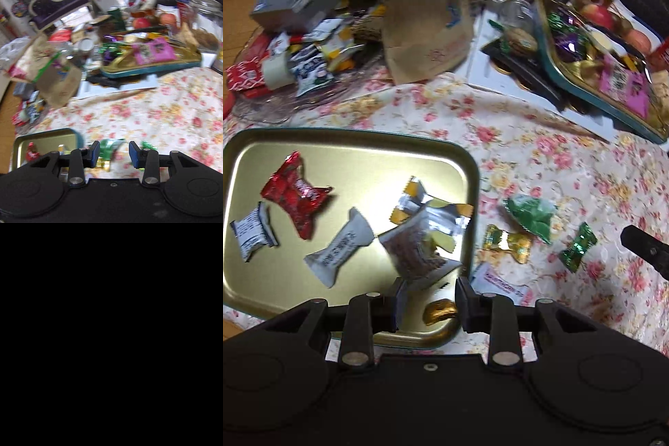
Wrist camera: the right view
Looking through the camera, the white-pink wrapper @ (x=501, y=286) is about 0.253 m away.
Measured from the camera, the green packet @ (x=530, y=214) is 0.253 m away.
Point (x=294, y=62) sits 0.240 m from the camera.
